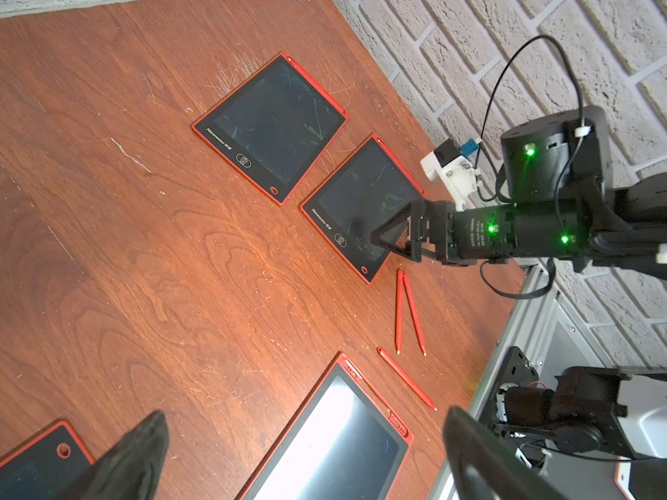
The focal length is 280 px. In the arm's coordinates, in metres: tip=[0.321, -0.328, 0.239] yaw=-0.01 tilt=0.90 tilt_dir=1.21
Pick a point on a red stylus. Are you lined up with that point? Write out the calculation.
Red stylus: pixel (382, 353)
Spot straight below the gripper: (222, 384)
Offset right in the picture ≈ 0.202 m
Offset up in the picture ≈ 0.032 m
Picture right, in the arm's axes = (cos(yaw), sin(yaw)) = (cos(-0.01), sin(-0.01)) = (1.000, -0.010)
Picture up, in the arm's axes = (-sin(yaw), cos(yaw)) = (0.010, 1.000)
Move = offset right × picture right + offset up × picture up = 0.202 × (1.000, -0.010) + 0.032 × (0.010, 1.000) = (0.202, 0.030) m
New position = tip + move = (0.321, -0.328) + (0.202, 0.030) = (0.523, -0.298) m
Length of the move = √(0.202² + 0.030²) = 0.204 m
Lined up (within 0.02 m)? 0.204 ≥ 0.02, so no
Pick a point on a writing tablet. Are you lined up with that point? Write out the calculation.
Writing tablet: pixel (338, 452)
Spot straight below the gripper: (222, 384)
Offset right in the picture ≈ 0.133 m
Offset up in the picture ≈ -0.068 m
Picture right, in the arm's axes = (cos(yaw), sin(yaw)) = (cos(-0.01), sin(-0.01)) = (1.000, -0.010)
Picture up, in the arm's axes = (-sin(yaw), cos(yaw)) = (0.010, 1.000)
Move = offset right × picture right + offset up × picture up = 0.133 × (1.000, -0.010) + (-0.068) × (0.010, 1.000) = (0.132, -0.069) m
New position = tip + move = (0.321, -0.328) + (0.132, -0.069) = (0.453, -0.397) m
Length of the move = √(0.132² + (-0.069)²) = 0.149 m
Lined up (within 0.02 m)? 0.149 ≥ 0.02, so no
